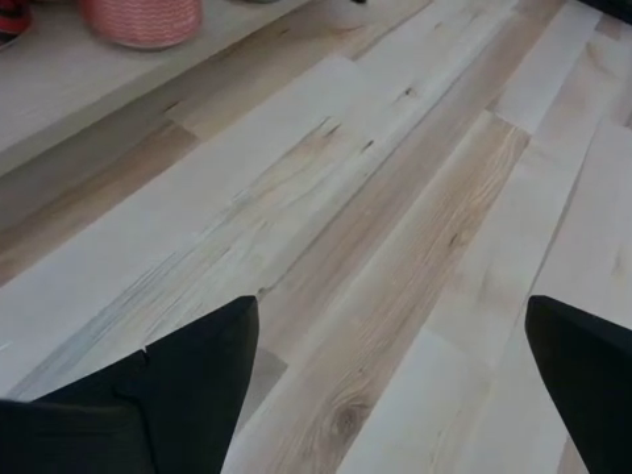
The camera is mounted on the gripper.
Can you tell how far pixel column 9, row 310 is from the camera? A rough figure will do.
21 cm
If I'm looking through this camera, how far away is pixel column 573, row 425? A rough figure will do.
8 cm
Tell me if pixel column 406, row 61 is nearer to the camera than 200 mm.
no
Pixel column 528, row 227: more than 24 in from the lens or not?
no
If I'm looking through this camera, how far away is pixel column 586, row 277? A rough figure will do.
26 cm
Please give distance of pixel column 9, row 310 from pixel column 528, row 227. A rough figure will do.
29 cm
